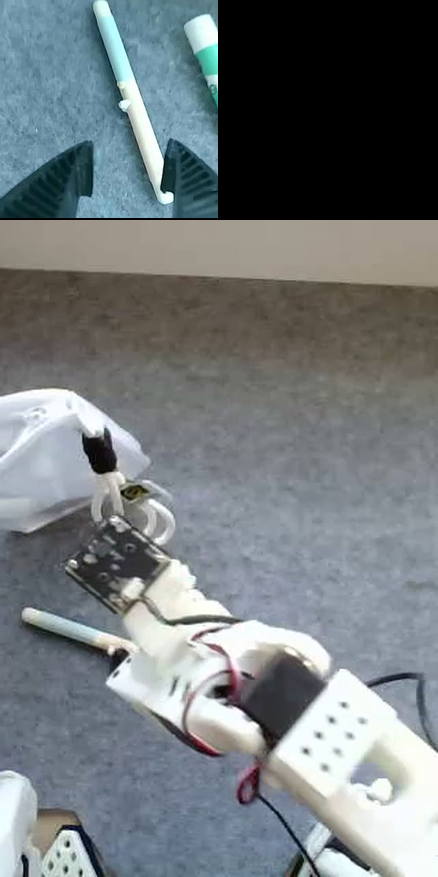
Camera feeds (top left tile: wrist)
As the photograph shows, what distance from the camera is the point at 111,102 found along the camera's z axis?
22.7cm

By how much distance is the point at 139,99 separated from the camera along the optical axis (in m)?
0.219

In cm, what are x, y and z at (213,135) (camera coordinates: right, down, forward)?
(6.9, 1.8, 22.3)

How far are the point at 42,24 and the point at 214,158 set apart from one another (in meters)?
0.149

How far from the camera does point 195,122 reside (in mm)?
225

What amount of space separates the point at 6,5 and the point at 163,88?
0.126 metres

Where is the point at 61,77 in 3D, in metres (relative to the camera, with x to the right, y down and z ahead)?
(-0.032, -0.022, 0.231)

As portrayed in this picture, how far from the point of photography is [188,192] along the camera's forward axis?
9.8cm

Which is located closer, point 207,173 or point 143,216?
point 207,173

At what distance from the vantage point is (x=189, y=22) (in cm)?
22.2

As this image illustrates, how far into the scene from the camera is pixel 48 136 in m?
0.224

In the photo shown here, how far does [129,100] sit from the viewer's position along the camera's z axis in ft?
0.714

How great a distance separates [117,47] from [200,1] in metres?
0.073

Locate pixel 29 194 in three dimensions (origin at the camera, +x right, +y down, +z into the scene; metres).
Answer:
(-0.022, 0.024, 0.098)

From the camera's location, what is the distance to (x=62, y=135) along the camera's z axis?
0.736 feet

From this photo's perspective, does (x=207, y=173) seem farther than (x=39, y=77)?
No

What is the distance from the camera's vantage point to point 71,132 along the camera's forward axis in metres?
0.225

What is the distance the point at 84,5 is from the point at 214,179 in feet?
0.569

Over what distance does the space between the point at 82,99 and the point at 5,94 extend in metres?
0.052

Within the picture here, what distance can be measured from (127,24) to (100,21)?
2.0cm

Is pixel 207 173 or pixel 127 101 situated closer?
pixel 207 173
